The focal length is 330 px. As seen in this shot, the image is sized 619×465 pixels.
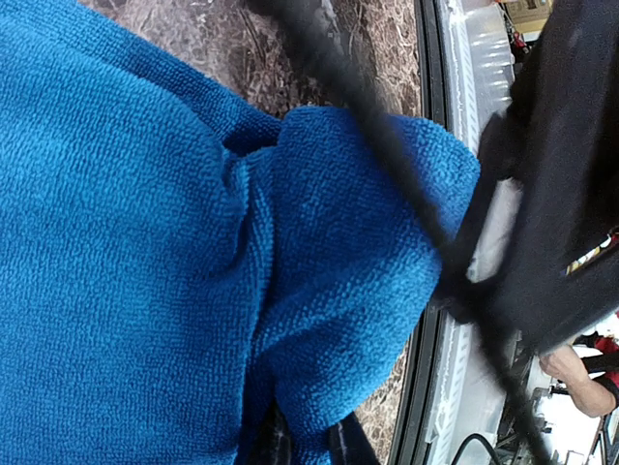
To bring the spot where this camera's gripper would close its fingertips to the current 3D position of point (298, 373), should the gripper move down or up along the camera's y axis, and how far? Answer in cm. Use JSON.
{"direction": "up", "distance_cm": 2.2}

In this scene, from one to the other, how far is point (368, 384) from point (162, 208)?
62mm

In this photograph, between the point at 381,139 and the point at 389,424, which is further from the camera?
the point at 389,424

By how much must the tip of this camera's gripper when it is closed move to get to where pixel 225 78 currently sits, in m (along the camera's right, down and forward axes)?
(-0.026, -0.103, 0.003)

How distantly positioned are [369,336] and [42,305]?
0.071m

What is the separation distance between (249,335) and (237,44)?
90 mm

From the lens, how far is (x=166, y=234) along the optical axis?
0.237 feet

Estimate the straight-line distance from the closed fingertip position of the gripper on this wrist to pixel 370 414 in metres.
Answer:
0.084

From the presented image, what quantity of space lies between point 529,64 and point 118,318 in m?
0.134

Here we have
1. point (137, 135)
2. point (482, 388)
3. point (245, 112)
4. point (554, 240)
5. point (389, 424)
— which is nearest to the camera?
point (554, 240)

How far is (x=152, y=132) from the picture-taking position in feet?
0.215

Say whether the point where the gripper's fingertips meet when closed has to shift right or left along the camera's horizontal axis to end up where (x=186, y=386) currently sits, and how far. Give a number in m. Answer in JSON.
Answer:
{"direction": "left", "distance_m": 0.031}

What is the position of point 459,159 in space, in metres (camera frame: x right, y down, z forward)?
(0.036, -0.017, 0.069)

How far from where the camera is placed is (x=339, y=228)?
7.3cm

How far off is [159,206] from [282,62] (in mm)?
75

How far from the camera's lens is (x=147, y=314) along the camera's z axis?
7.0 cm

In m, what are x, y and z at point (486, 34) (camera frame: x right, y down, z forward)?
(0.280, -0.302, 0.387)

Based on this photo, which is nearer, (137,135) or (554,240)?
(554,240)

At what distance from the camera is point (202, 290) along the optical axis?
7.7cm

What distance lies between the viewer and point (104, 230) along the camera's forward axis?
0.063m

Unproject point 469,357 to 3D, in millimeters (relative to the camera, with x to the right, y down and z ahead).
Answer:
(160, 118, 272)

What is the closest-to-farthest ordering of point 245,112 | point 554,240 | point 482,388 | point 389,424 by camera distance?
point 554,240
point 245,112
point 389,424
point 482,388

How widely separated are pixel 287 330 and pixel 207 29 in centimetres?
9.2

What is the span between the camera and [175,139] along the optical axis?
69 mm

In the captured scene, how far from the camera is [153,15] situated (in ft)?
0.248

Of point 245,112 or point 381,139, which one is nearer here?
point 381,139

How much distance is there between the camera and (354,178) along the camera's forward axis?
0.071 metres
